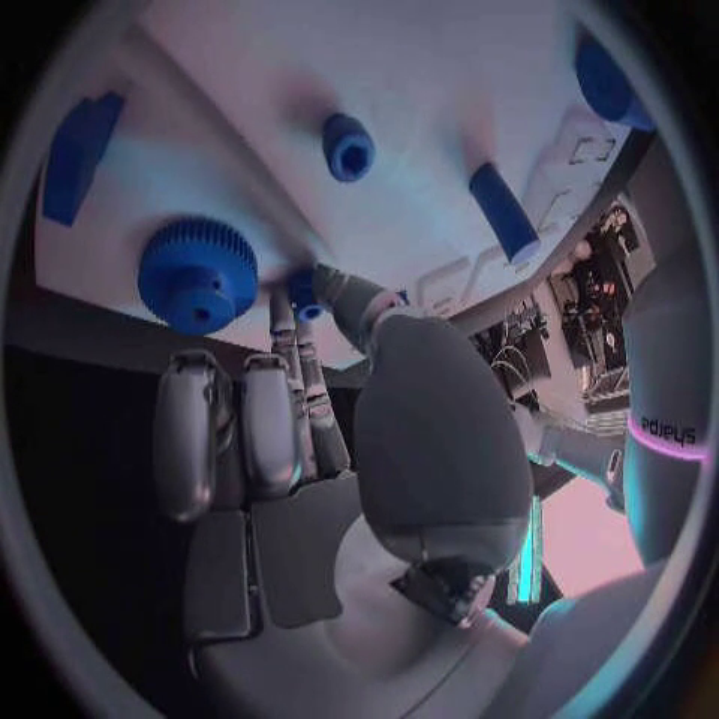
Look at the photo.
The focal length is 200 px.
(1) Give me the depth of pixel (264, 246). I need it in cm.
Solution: 9.1 cm
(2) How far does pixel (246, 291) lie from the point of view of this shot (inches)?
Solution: 3.7 in
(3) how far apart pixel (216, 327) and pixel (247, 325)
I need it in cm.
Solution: 5.8 cm
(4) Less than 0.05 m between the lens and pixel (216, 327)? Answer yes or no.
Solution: no
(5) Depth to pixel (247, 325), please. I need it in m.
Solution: 0.150 m
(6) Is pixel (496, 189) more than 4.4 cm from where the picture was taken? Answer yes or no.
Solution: yes
